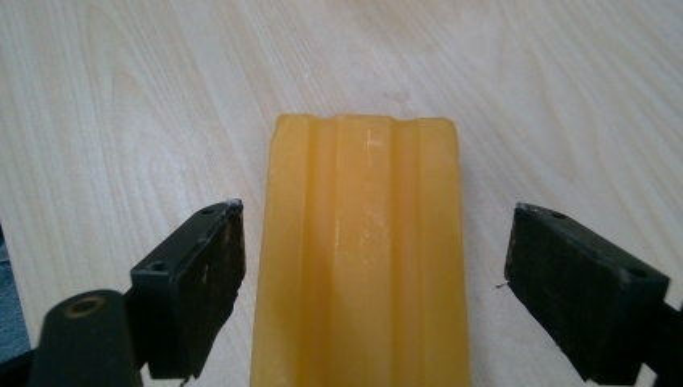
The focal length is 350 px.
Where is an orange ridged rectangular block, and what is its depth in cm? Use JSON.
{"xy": [366, 260], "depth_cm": 12.0}
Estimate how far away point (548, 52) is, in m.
0.17
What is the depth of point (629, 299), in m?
0.06
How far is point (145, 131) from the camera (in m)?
0.17
